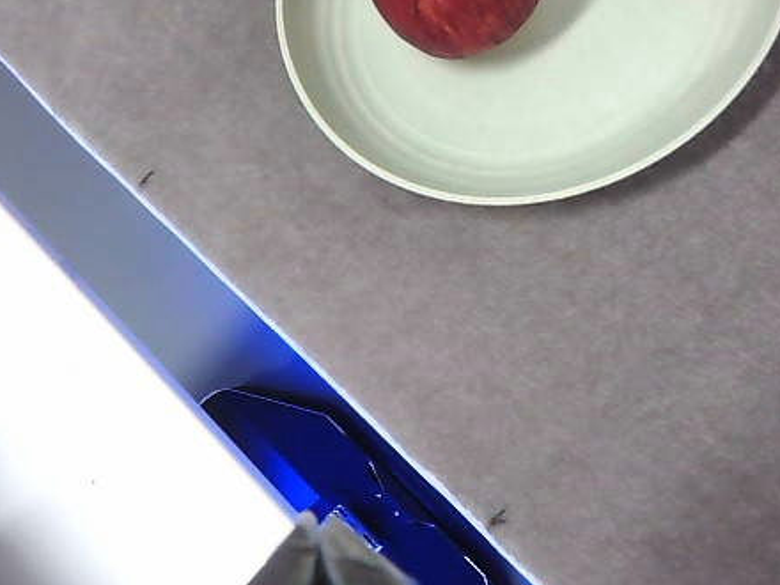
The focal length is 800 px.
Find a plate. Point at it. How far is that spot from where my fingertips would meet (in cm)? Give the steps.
Where the fingertips would meet: at (320, 541), depth ≈ 13.4 cm
Plate: at (591, 107), depth ≈ 32.0 cm
Ahead = object depth - fingertip depth = 32.0 - 13.4 = 18.6 cm
Right of the fingertips ≈ 10.8 cm
Down from the fingertips ≈ -13.8 cm
Distance = √(ahead² + right² + down²) = √(18.6² + 10.8² + (-13.8)²) = 25.6 cm
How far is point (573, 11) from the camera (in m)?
0.331
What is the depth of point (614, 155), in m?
0.309
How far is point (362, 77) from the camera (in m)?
0.351
